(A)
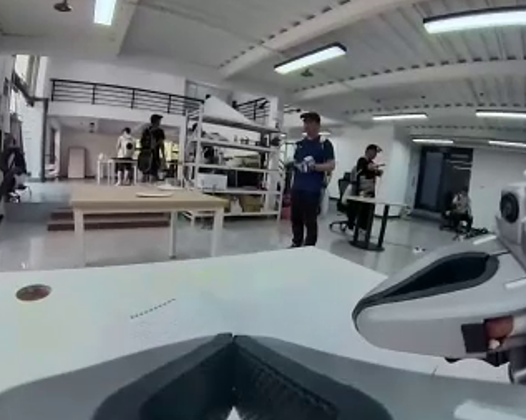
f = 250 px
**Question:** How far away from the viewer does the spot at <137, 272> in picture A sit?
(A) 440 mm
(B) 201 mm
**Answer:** (A) 440 mm

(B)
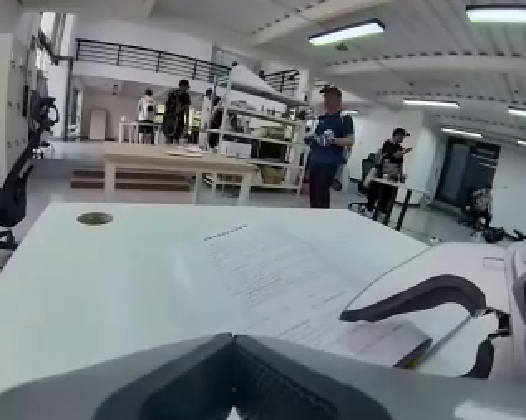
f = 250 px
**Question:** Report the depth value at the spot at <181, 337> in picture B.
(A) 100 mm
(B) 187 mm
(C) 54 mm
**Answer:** (B) 187 mm

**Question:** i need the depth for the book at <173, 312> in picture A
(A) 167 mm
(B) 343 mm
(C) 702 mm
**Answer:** (B) 343 mm

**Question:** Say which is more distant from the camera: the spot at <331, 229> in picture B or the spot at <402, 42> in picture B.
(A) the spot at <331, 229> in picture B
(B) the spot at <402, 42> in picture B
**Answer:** (B) the spot at <402, 42> in picture B

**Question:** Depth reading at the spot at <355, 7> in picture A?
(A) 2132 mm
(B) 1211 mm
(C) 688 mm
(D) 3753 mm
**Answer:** (A) 2132 mm

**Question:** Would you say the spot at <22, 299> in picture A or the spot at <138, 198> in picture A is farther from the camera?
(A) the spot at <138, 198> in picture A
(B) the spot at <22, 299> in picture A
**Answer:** (A) the spot at <138, 198> in picture A

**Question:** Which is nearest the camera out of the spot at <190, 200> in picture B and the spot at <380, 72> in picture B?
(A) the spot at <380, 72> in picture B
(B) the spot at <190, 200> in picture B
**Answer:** (B) the spot at <190, 200> in picture B

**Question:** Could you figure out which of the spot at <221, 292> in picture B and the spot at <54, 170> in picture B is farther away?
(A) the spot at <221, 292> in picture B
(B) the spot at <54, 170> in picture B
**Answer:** (B) the spot at <54, 170> in picture B

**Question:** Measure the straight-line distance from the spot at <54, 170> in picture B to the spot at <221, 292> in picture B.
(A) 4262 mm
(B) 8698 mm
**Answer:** (A) 4262 mm

